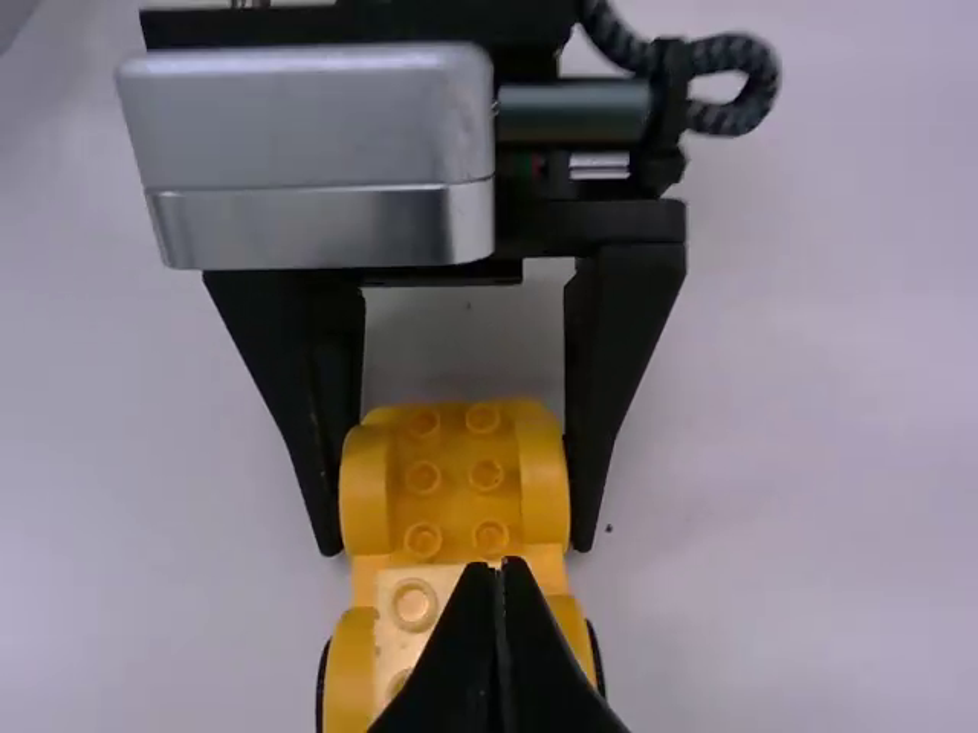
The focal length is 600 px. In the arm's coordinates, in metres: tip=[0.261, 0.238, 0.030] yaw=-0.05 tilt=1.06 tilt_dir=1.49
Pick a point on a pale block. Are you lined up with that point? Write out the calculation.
Pale block: at (411, 594)
Going straight down, the gripper lands at: (486, 666)
Gap right in the image ≈ -0.018 m
Gap up in the image ≈ 0.011 m
Image right, in the arm's axes = (cos(yaw), sin(yaw)) = (cos(-0.05), sin(-0.05)) = (0.999, -0.050)
Image up, in the arm's axes = (-sin(yaw), cos(yaw)) = (0.050, 0.999)
Move = gap right · image right + gap up · image up = -0.018 · (0.999, -0.050) + 0.011 · (0.050, 0.999) = (-0.017, 0.012) m
Target = tip + move = (0.261, 0.238) + (-0.017, 0.012) = (0.244, 0.250) m
Length of the move = √((-0.017)² + 0.012²) = 0.021 m
Lined up (within 0.02 m)? 0.021 ≥ 0.02, so no
